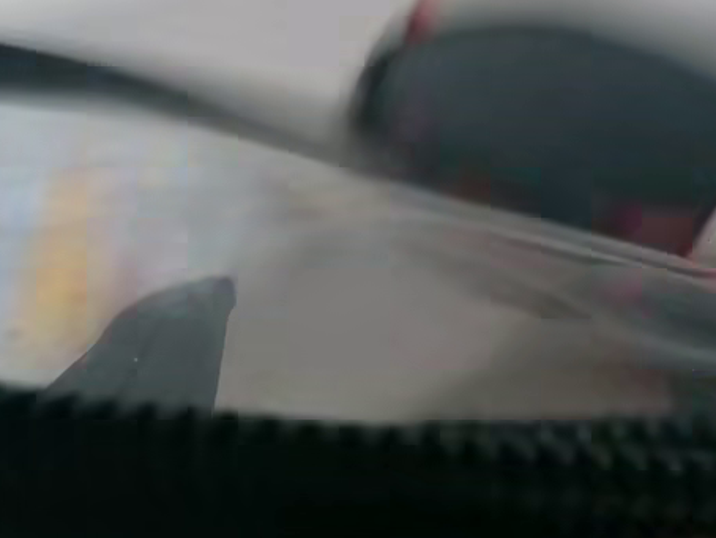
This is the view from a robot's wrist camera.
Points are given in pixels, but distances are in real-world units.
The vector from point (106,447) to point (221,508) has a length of 17 mm.
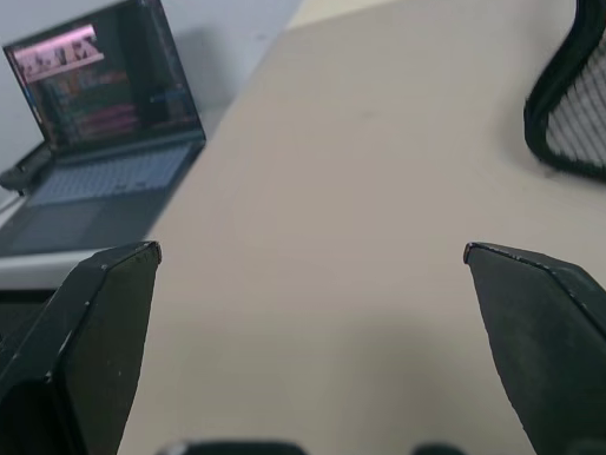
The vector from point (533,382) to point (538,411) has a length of 5 mm.
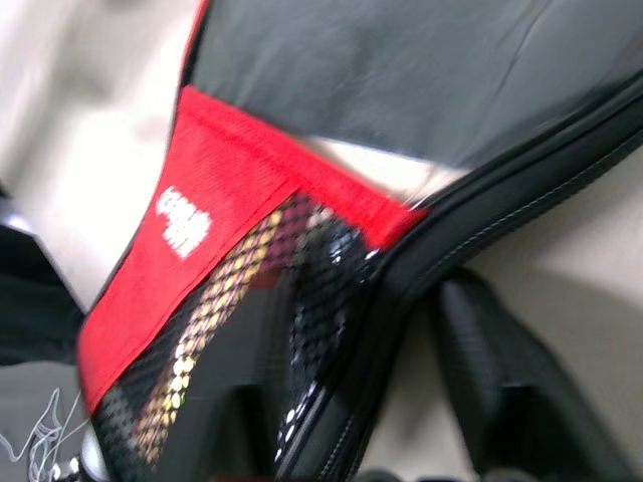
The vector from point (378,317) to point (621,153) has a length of 54 mm.
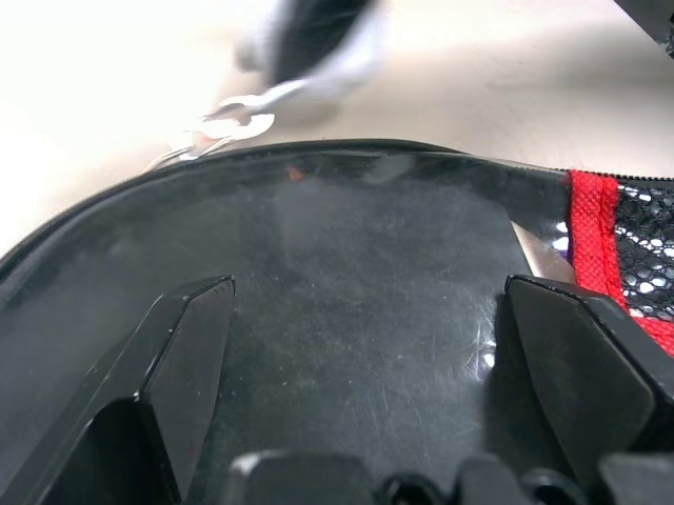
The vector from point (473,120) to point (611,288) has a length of 104 mm.
